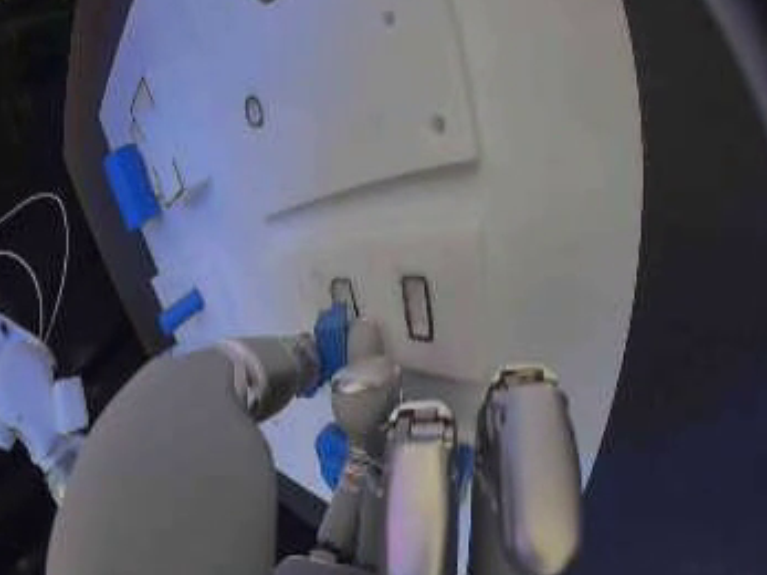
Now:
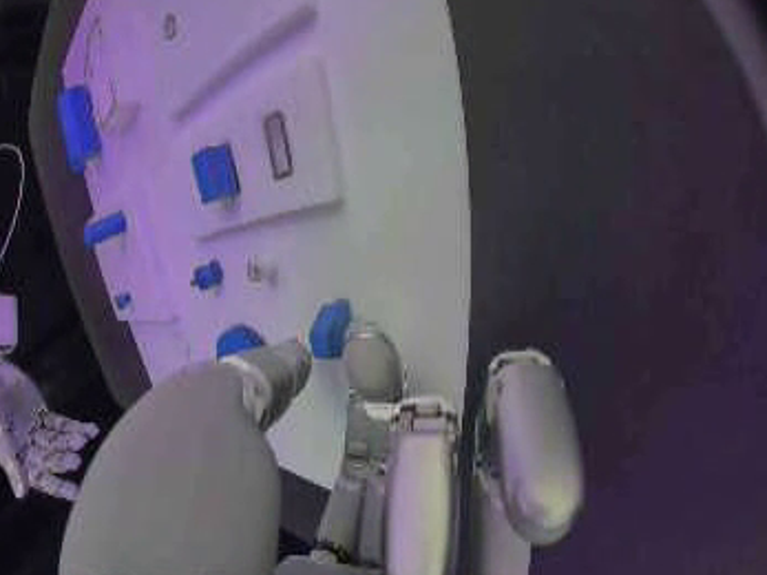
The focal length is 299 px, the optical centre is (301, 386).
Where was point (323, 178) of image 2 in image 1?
[472, 357]
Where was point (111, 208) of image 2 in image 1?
[184, 286]
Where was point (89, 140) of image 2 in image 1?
[147, 208]
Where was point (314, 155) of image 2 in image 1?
[463, 333]
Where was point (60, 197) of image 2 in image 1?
[113, 240]
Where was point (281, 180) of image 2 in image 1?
[418, 342]
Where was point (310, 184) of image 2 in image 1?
[455, 358]
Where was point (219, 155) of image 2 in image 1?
[343, 301]
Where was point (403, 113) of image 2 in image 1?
[566, 315]
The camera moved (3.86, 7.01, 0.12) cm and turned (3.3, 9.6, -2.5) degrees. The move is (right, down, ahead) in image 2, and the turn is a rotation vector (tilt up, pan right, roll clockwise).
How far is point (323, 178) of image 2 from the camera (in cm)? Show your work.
In image 1: (472, 357)
Lens distortion: too large to triangulate
Depth ≈ 11.4 cm
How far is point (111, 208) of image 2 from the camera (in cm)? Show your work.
In image 1: (184, 286)
Lens distortion: too large to triangulate
Depth ≈ 24.6 cm
